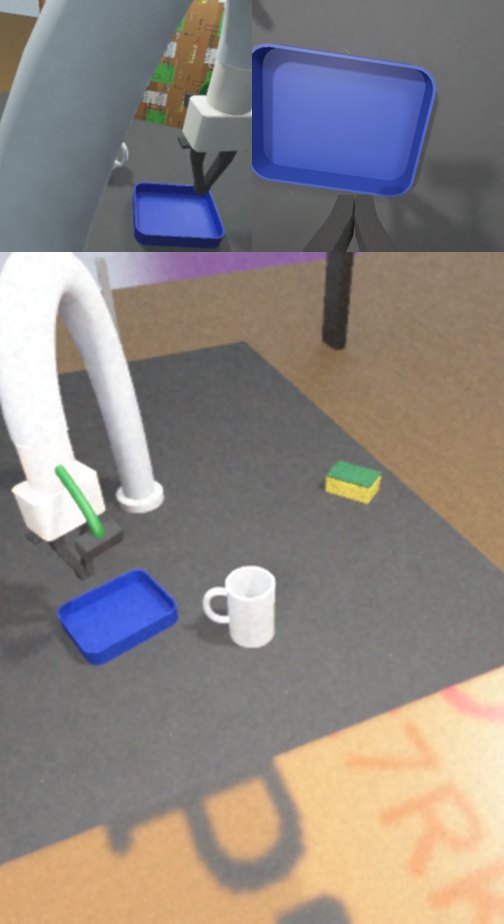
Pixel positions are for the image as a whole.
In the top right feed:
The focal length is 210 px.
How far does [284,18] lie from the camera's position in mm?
178

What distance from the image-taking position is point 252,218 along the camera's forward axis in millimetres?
244

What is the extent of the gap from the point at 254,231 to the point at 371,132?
0.193 metres

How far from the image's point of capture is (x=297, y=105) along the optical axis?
200mm

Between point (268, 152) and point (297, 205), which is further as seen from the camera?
point (297, 205)

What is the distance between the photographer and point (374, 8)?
17.9cm

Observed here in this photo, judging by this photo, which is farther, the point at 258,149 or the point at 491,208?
the point at 491,208

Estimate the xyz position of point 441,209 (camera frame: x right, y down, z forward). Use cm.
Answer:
(7.2, 9.5, 24.8)

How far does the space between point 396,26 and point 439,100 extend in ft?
0.257

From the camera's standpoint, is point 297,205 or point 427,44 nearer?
point 427,44

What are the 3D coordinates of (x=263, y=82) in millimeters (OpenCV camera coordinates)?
(-106, -40, 192)

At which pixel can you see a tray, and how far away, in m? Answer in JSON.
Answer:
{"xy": [335, 119], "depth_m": 0.206}

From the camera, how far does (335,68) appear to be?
190mm

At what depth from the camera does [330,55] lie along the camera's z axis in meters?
0.163

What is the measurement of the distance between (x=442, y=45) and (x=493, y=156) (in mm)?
125

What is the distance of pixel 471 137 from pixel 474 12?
0.370 ft

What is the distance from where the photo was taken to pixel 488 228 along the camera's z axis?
258 millimetres

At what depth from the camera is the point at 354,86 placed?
0.196m
